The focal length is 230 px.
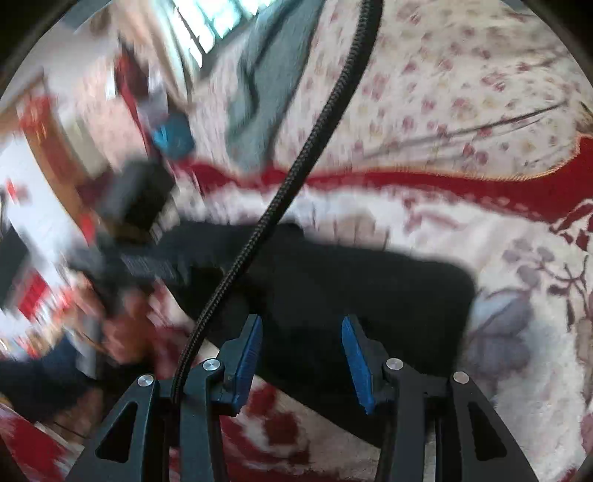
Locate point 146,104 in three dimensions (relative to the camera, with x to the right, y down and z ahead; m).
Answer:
(-0.756, -0.792, 0.744)

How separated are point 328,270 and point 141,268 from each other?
0.422 ft

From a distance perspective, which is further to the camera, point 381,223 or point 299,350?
point 381,223

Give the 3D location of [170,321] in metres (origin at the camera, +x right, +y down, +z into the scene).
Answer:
(-0.166, 0.075, 0.256)

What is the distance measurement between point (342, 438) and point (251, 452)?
0.066m

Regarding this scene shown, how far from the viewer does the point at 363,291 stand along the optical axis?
0.148 meters

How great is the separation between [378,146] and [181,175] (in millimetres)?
662

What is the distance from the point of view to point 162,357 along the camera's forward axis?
0.219m

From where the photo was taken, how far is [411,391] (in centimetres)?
6.0

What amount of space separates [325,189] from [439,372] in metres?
0.333

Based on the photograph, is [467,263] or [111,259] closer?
[111,259]

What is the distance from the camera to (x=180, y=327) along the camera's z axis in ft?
0.791

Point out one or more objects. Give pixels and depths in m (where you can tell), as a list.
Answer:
- pants (352, 282): 0.154 m
- grey cloth (267, 85): 0.499 m
- black braided cable (297, 174)

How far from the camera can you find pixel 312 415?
0.405 ft

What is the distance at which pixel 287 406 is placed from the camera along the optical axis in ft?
0.437

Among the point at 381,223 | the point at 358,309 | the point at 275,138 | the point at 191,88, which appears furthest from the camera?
the point at 191,88

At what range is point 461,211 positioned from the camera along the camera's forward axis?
0.218m

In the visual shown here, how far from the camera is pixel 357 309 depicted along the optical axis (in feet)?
0.466
